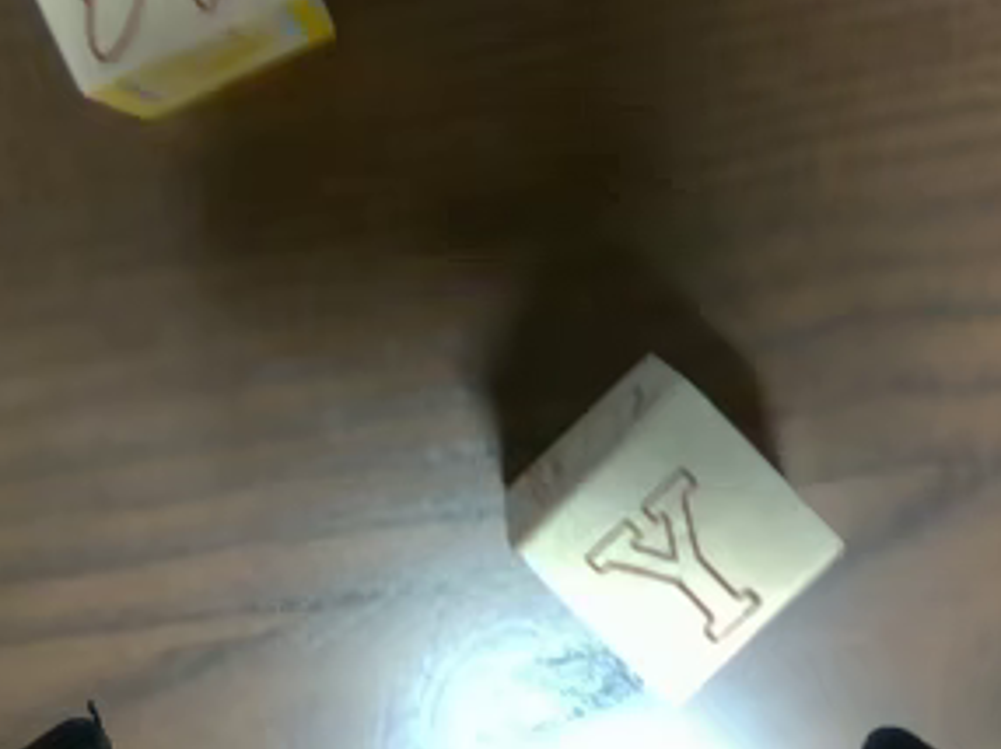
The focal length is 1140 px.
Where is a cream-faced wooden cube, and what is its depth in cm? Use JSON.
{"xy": [666, 530], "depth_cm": 13.9}
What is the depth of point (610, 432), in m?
0.146
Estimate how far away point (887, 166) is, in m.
0.163
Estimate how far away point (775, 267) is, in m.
0.165
